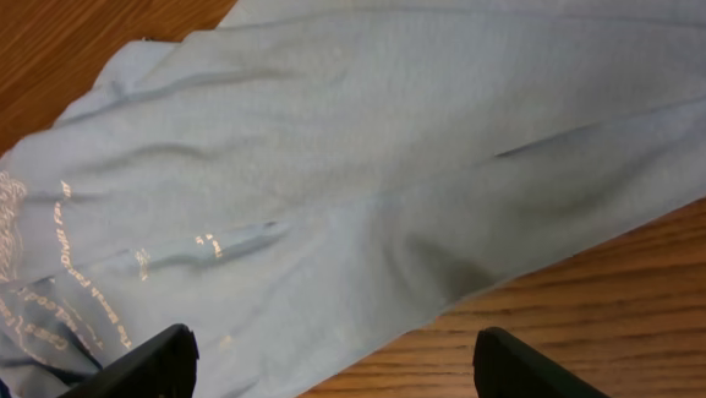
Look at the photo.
At what distance from the camera does pixel [181, 355] appear? Roughly is fine. Tell me briefly. Answer: Approximately 86 millimetres.
Estimate depth: pixel [667, 310]. Roughly is fine. Answer in a sentence. Answer: The depth is 164 millimetres.
For this photo, is pixel [553, 154] or pixel [135, 296] closer to the camera? Answer in a sentence. Answer: The nearer one is pixel [553, 154].
